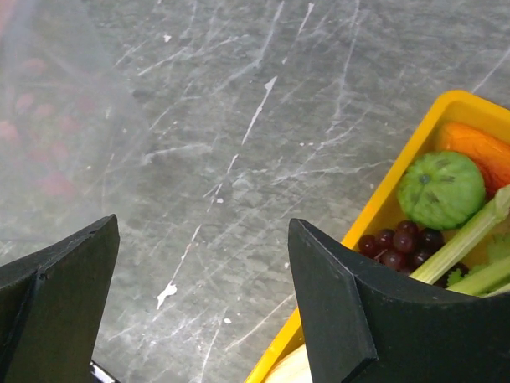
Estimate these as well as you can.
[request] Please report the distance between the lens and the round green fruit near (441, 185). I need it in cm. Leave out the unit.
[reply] 31.1
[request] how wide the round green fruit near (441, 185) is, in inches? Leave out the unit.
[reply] 2.7
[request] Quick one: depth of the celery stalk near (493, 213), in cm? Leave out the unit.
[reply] 29.8
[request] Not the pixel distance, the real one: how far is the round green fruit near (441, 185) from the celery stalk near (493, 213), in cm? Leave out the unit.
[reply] 4.4
